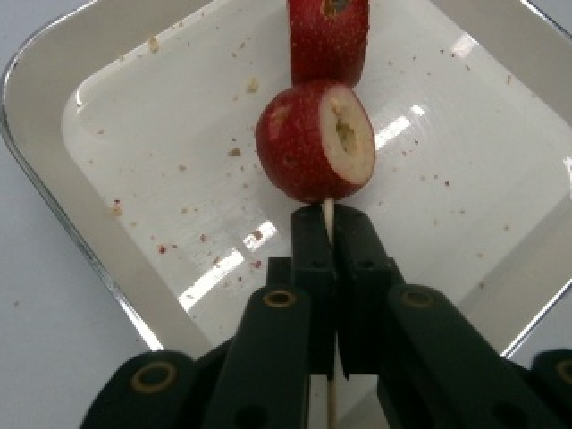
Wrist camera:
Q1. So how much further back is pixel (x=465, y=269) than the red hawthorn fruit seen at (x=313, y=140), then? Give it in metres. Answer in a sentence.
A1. It's 0.033 m farther away.

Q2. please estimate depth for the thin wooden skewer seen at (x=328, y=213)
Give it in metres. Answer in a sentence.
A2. The camera is 0.093 m from the thin wooden skewer seen at (x=328, y=213).

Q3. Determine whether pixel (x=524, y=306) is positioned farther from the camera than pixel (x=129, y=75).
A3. no

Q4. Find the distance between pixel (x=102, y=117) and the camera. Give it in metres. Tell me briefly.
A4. 0.124 m, roughly.

